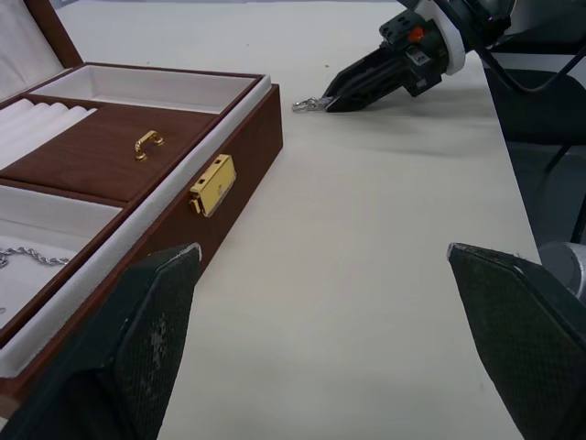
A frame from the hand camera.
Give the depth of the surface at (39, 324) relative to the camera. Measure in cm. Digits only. 10.5
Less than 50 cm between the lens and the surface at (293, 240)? yes
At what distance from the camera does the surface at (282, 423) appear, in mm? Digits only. 132
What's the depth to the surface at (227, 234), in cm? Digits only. 20.9
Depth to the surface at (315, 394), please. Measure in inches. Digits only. 5.5
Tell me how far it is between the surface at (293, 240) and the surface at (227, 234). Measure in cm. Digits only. 3.8
